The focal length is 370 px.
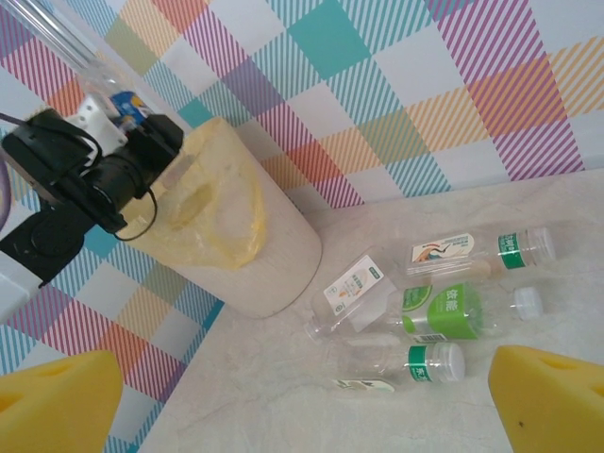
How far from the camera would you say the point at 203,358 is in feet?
2.428

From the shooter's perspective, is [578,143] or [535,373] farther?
[578,143]

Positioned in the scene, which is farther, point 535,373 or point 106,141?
point 106,141

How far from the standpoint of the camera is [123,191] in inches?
16.66

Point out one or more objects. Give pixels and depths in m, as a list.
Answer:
- bottles (438, 311): 0.406 m
- yellow bag (223, 204): 0.539 m

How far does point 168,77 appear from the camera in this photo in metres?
0.688

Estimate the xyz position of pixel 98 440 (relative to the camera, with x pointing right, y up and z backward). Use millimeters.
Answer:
(-47, -50, -86)

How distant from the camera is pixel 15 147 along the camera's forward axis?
0.362 metres

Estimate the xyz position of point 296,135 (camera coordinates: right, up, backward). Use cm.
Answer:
(-0.1, 16.5, -66.4)

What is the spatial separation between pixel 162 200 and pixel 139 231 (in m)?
0.066

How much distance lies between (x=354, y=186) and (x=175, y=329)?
495 mm

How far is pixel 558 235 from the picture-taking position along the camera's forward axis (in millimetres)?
433

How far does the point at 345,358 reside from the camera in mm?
512

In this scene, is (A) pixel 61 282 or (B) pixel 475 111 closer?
(B) pixel 475 111

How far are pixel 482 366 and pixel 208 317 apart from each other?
0.629m

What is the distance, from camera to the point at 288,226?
2.094 ft

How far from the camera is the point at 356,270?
1.776 feet

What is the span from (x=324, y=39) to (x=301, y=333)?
1.448 feet
